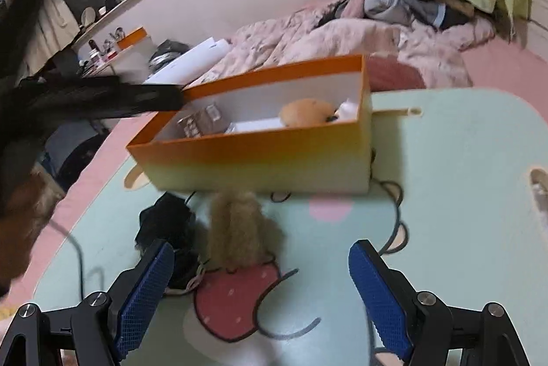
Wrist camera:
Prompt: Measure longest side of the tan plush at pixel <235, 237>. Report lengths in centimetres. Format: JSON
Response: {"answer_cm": 5.3}

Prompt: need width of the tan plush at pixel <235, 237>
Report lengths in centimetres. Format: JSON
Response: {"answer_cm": 3.6}

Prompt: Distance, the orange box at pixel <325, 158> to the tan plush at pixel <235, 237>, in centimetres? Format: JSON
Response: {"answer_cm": 8.2}

